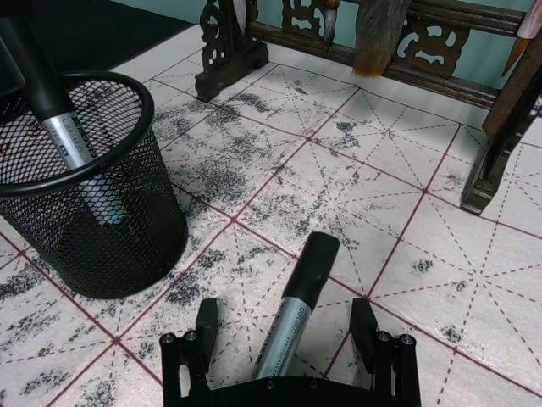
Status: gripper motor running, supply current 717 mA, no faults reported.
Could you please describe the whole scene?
A white mat printed with red grid lines and dashed guide lines covers the surface and bears many dark smudges. A black mesh cup containing a marker stands on the left, while a dark carved wooden rack with hanging brushes stands at the back. In the foreground, another marker with a silver barrel lies between the two black fingers of a gripper.
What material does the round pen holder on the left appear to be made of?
It appears to be made of black metal mesh.
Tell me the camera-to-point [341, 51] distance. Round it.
Depth: 10 in.
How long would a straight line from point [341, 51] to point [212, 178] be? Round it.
Looks like 6 in.
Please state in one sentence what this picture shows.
The picture shows a gripper facing a black-capped marker on a gridded practice mat, with a mesh pen holder and a carved wooden brush stand nearby.
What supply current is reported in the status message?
717 mA
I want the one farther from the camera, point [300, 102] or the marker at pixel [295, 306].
Point [300, 102] is further.
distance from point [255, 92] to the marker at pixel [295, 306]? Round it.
About 9 in, straight-line.
